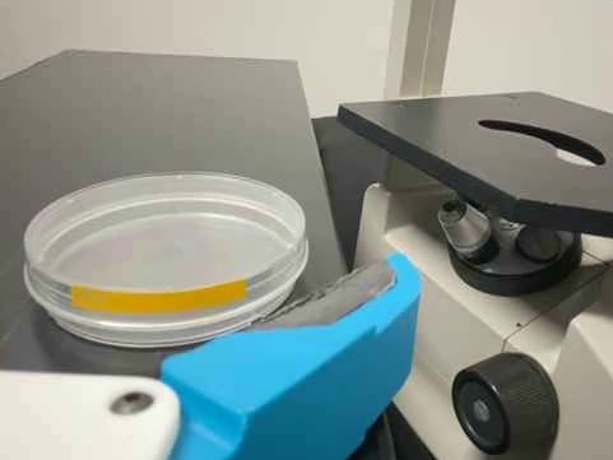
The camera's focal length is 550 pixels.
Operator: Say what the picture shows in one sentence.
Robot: A clear round dish with a yellow-orange strip on its side sits on a dark surface beside a microscope, with a blue gripper finger in front.
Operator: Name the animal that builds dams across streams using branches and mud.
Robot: The beaver
Operator: I need the actual distance from pixel (574, 186) to pixel (168, 258), not the on-screen one. (Unit: cm)
Robot: Roughly 16.8 centimetres.
Operator: Which has the larger depth value, pixel (419, 161) or the yellow strip at (159, 297)?
Robot: Pixel (419, 161).
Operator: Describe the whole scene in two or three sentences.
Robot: A clear, round plastic dish with a yellow-orange strip of tape rests on a dark grey surface. A blue gripper finger with a grey pad is in the foreground, next to a white part with a screw. On the right is a cream-coloured microscope with a black stage and a black knob, and a pale wall is behind.
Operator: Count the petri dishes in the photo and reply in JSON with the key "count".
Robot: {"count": 1}
Operator: Looking at this photo, what's the depth of pixel (605, 367), in cm?
Robot: Roughly 22.9 centimetres.
